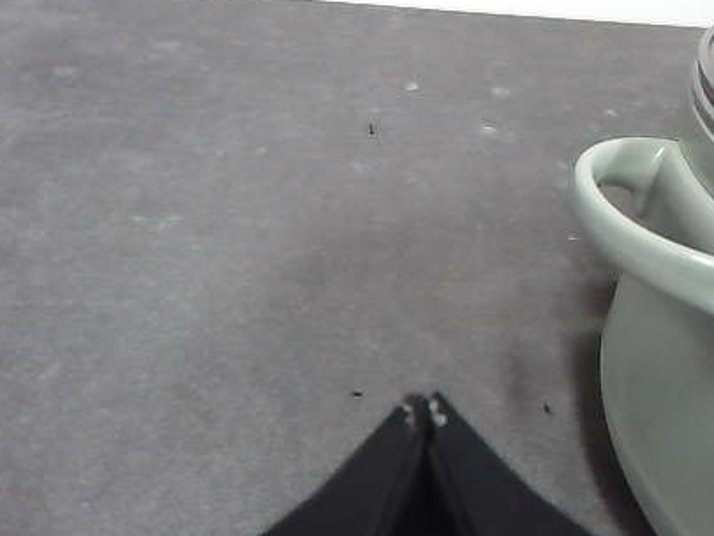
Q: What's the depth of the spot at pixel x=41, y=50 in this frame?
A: Around 596 mm.
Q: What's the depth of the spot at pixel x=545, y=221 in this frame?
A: Around 420 mm.
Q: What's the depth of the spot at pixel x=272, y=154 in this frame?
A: Around 470 mm.
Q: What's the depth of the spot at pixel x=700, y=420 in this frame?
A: Around 202 mm.
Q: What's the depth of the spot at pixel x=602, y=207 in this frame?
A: Around 185 mm.
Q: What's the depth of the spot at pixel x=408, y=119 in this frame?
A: Around 524 mm.
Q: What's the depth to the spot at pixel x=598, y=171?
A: It's about 205 mm away.
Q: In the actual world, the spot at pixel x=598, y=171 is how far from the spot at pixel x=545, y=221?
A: Just about 218 mm.
